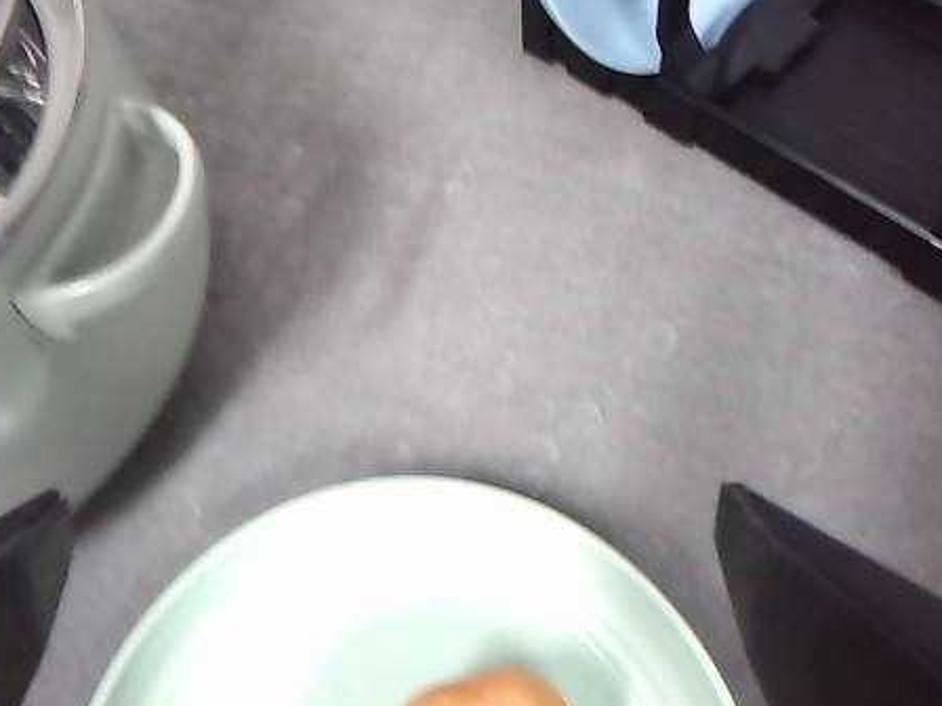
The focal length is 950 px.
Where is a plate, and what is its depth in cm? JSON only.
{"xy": [265, 673], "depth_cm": 31.1}
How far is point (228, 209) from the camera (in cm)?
41.6
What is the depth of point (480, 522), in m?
0.31
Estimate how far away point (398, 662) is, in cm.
30.9
